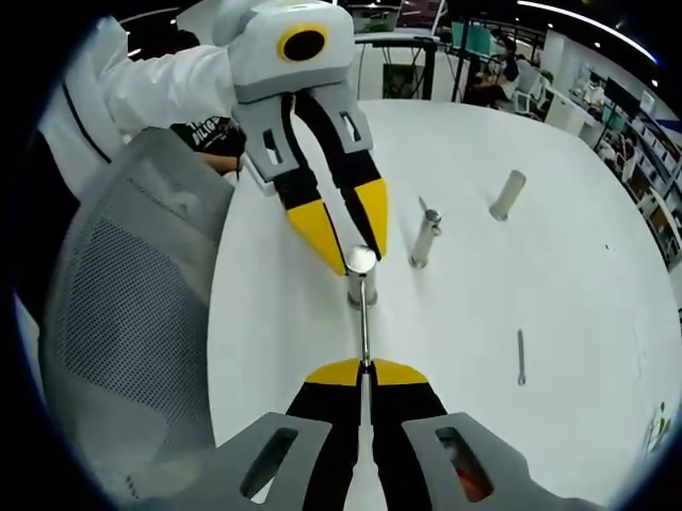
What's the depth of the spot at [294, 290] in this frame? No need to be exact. 20 centimeters
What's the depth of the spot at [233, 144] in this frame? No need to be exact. 71 centimeters
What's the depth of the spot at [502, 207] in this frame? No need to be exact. 22 centimeters
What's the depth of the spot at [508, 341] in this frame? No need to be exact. 16 centimeters
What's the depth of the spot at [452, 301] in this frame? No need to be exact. 18 centimeters
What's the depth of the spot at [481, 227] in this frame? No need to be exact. 22 centimeters
